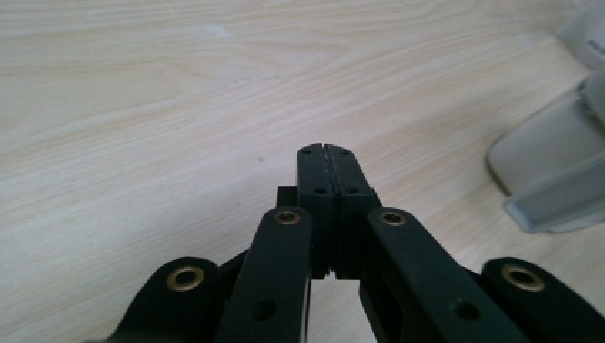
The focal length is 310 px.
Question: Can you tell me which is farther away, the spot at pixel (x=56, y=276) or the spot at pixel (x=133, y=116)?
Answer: spot at pixel (x=133, y=116)

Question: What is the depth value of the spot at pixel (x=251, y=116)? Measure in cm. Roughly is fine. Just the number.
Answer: 18

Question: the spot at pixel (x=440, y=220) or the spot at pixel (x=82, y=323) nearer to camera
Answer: spot at pixel (x=82, y=323)

